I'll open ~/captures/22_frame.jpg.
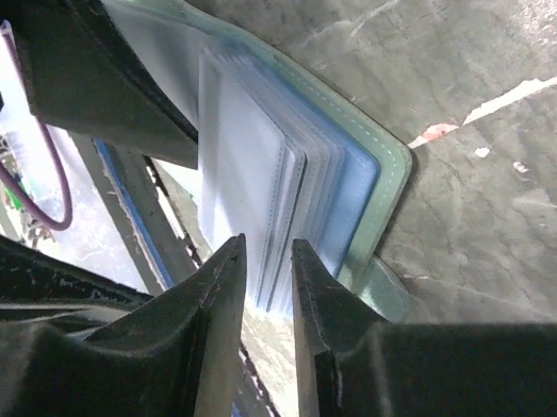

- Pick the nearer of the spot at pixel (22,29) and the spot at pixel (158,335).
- The spot at pixel (158,335)
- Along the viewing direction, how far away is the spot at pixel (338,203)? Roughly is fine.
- 14 cm
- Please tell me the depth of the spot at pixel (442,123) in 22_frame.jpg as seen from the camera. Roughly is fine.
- 11 cm
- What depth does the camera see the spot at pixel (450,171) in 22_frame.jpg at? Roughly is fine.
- 11 cm
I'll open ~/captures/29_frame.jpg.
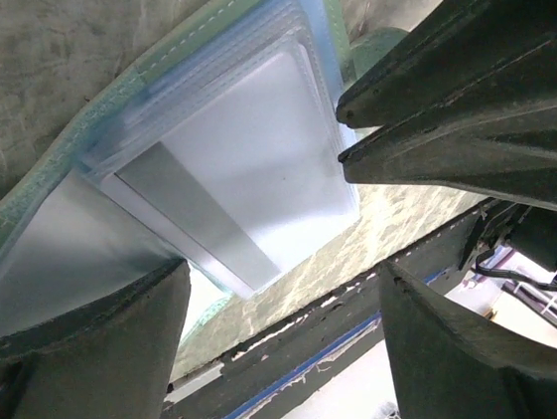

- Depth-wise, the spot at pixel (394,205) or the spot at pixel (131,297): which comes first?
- The spot at pixel (131,297)
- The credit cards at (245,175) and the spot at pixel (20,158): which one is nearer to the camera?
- The spot at pixel (20,158)
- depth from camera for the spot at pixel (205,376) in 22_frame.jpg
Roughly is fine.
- 8 cm
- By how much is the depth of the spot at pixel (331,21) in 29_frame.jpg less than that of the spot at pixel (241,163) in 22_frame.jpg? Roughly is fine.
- 2 cm
